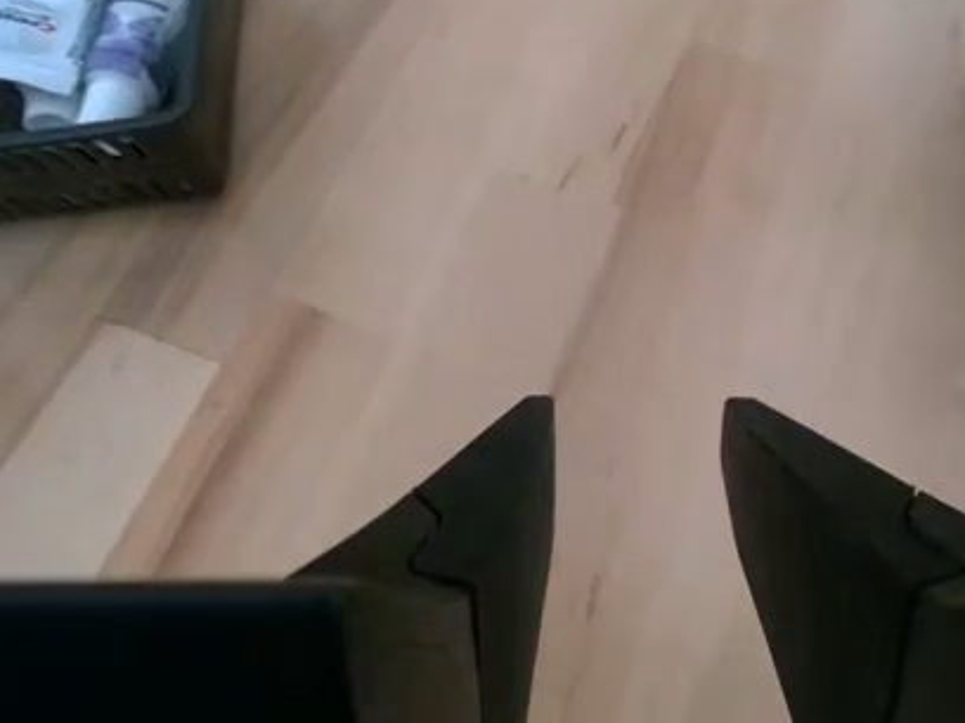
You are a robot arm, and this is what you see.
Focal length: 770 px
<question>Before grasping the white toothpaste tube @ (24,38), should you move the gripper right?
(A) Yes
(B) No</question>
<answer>(B) No</answer>
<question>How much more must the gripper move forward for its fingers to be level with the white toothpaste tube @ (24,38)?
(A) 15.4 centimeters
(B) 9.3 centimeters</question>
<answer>(A) 15.4 centimeters</answer>
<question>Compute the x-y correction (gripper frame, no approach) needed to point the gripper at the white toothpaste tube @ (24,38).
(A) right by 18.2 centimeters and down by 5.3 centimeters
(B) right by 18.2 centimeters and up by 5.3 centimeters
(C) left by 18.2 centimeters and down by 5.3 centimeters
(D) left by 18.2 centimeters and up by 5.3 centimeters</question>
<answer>(D) left by 18.2 centimeters and up by 5.3 centimeters</answer>
